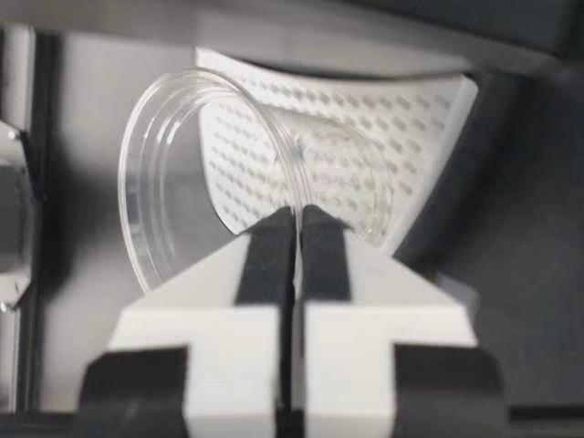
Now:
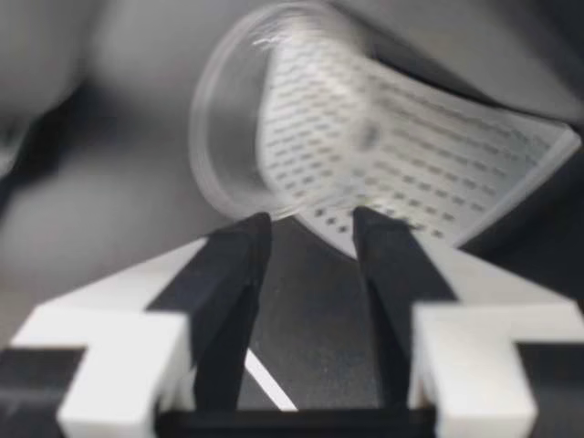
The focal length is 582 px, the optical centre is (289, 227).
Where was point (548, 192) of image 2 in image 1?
[474, 148]
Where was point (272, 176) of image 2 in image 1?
[226, 219]
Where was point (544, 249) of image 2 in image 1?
[498, 206]
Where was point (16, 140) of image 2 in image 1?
[27, 255]
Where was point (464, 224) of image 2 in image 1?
[403, 208]
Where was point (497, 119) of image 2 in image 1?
[398, 91]
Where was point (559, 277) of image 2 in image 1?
[521, 230]
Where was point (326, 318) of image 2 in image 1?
hidden
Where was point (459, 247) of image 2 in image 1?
[406, 234]
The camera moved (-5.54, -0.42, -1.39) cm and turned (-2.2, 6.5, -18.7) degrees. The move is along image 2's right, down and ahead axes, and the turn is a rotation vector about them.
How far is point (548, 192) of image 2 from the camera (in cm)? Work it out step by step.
Same point in image 1: (474, 148)
Lens distortion: small
Without the rotation = (474, 148) rotated by (2.2, -6.5, 18.7) degrees = (424, 180)
Disparity in x = 424 - 548 = -124 px
Pixels from centre = 424 - 289 = 135 px
Depth = (focal length · move right - pixels from centre · move ahead) / disparity = (582 · (-5.54) - 135 · (-1.39)) / (-124) = (-3224.28 - (-187.65)) / (-124) = -3036.63 / (-124) = 24.5 cm
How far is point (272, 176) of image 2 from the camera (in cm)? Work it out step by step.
Same point in image 1: (226, 219)
Lens distortion: small
Without the rotation = (226, 219) rotated by (2.2, -6.5, 18.7) degrees = (169, 166)
Disparity in x = 169 - 272 = -103 px
Pixels from centre = 169 - 289 = -120 px
Depth = (focal length · move right - pixels from centre · move ahead) / disparity = (582 · (-5.54) - (-120) · (-1.39)) / (-103) = (-3224.28 - 166.8) / (-103) = -3391.08 / (-103) = 32.9 cm
